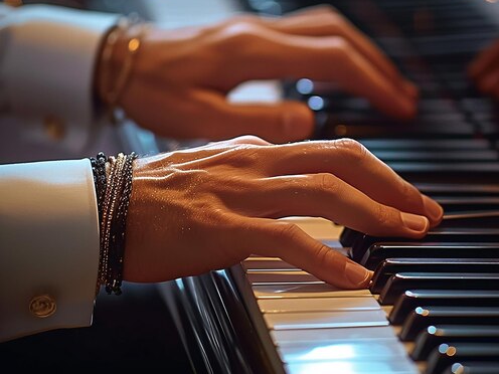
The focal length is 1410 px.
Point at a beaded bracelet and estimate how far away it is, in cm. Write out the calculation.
Position in the image: (113, 215)
Endpoints: (110, 293), (114, 157)
Apparent size = √((114 - 110)² + (293 - 157)²) = 136 px
True size ≈ 6.0 cm
Distance from the camera = focal length × true size / apparent size = 1410 × 6.0 / 136 = 62.2 cm
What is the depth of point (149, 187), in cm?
62.4
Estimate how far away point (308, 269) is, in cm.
60.4
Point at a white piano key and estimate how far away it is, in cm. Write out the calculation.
Position in the image: (325, 320)
Endpoints: (265, 321), (386, 318)
Apparent size = √((386 - 265)² + (321 - 318)²) = 121 px
True size ≈ 5.0 cm
Distance from the camera = focal length × true size / apparent size = 1410 × 5.0 / 121 = 58.3 cm
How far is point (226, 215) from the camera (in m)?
0.608
